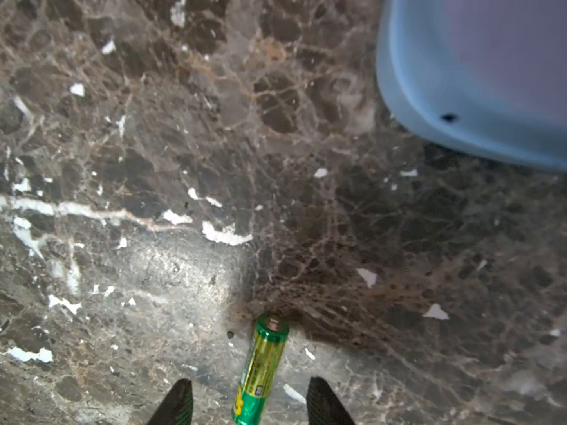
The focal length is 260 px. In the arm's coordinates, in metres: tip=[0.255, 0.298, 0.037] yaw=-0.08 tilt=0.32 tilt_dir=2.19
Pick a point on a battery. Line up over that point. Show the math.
Battery: pixel (259, 371)
Spot straight below the gripper: (255, 365)
Error right in the picture ≈ 0.001 m
Error up in the picture ≈ -0.003 m
Picture right, in the arm's axes = (cos(yaw), sin(yaw)) = (cos(-0.08), sin(-0.08)) = (0.997, -0.080)
Picture up, in the arm's axes = (-sin(yaw), cos(yaw)) = (0.080, 0.997)
Move = error right · picture right + error up · picture up = 0.001 · (0.997, -0.080) + (-0.003) · (0.080, 0.997) = (0.001, -0.003) m
New position = tip + move = (0.255, 0.298) + (0.001, -0.003) = (0.256, 0.295) m
Distance to move = √(0.001² + (-0.003)²) = 0.003 m
Lined up to begin with (within 0.02 m)? 0.003 < 0.02, so yes
